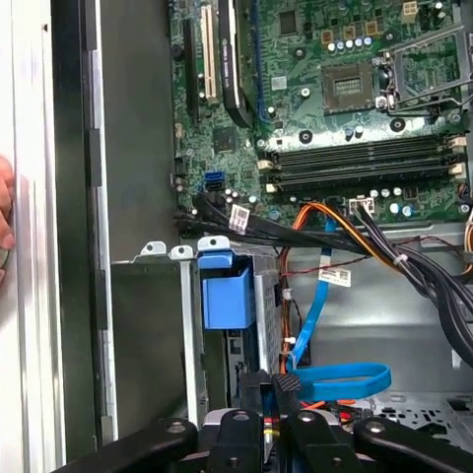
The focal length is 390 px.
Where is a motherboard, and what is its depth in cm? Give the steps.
Location: (326, 101)
Edge pixels: (174, 112), (465, 112)
Size in pixels = 465 - 174 = 291 px
Physical size ~ 24.8 cm
Distance = focal length * physical size / size in pixels = 390 * 24.8 / 291 = 33.2 cm
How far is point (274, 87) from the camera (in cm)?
34.5
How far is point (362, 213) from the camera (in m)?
0.29
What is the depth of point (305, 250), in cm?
29.1
